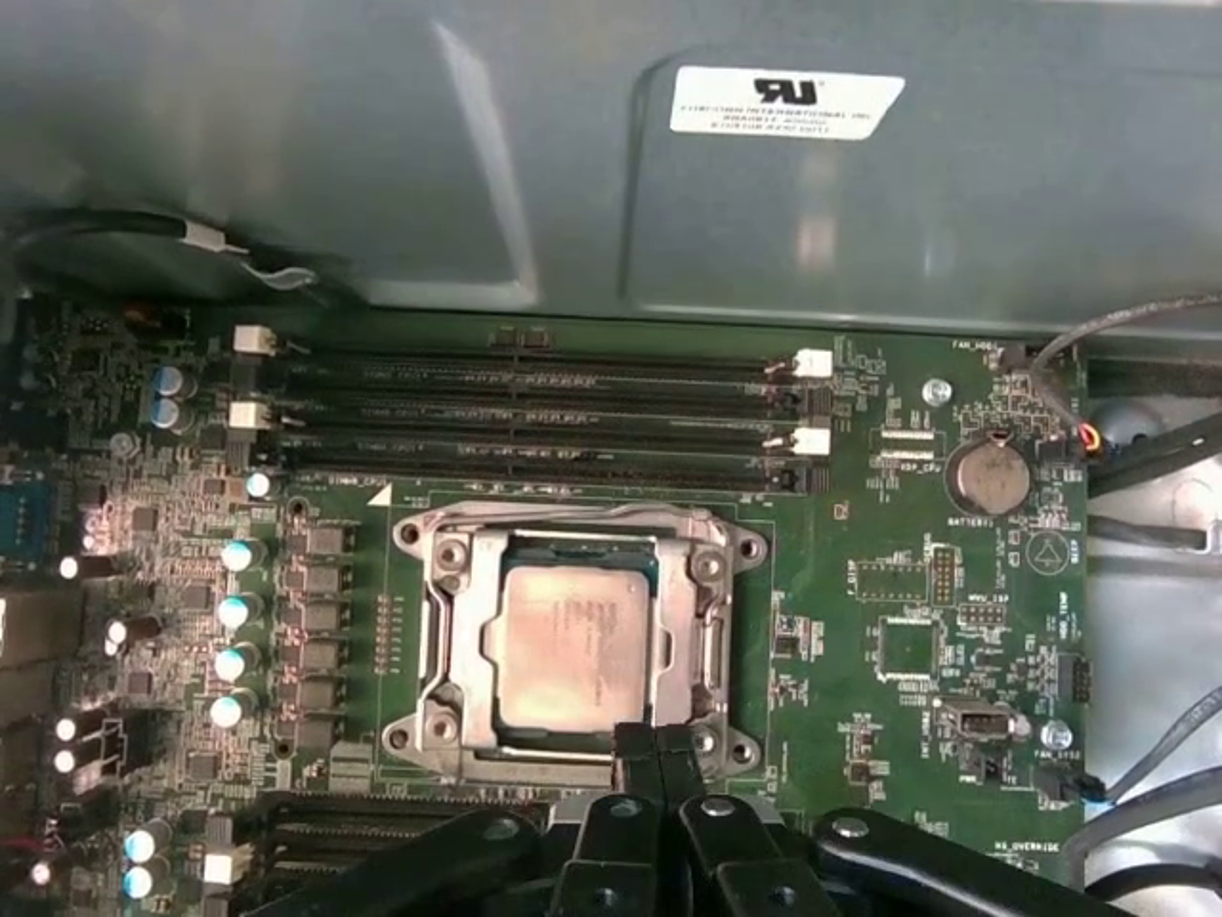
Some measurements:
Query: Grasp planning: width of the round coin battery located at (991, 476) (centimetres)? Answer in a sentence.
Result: The span of the round coin battery located at (991, 476) from edge to edge is 2.3 centimetres.
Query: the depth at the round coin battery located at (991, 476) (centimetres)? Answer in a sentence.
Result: The round coin battery located at (991, 476) lies at roughly 20.7 centimetres from the camera.
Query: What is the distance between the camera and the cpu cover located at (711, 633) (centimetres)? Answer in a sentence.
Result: The cpu cover located at (711, 633) appears at a camera distance of 20.2 centimetres.
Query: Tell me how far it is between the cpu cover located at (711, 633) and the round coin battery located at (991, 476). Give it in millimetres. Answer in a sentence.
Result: The estimated distance from the round coin battery located at (991, 476) to the cpu cover located at (711, 633) is 88 millimetres.
